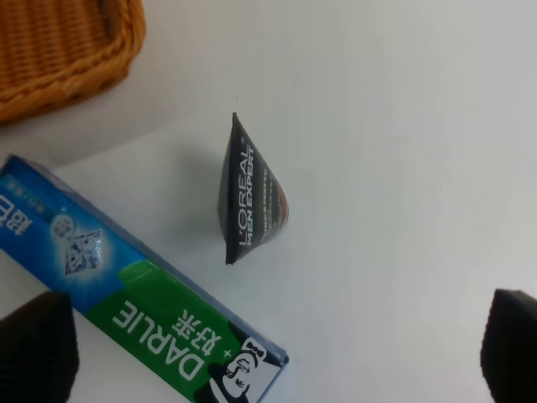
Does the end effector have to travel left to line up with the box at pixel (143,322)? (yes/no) Yes
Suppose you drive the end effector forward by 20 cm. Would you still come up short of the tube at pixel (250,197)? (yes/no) No
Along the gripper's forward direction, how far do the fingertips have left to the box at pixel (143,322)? Approximately 18.2 cm
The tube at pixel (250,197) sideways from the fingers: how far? Left 0.9 cm
